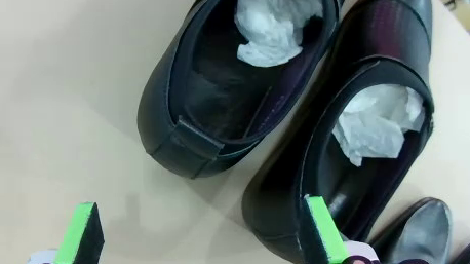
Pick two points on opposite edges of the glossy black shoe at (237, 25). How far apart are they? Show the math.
True span ≈ 7.5 cm
Opposite edges: (196, 1), (312, 70)
Span in pixels = √((312 − 196)² + (70 − 1)²) = 135 px
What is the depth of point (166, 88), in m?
0.182
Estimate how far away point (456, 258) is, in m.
0.284
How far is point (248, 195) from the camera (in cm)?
24.6
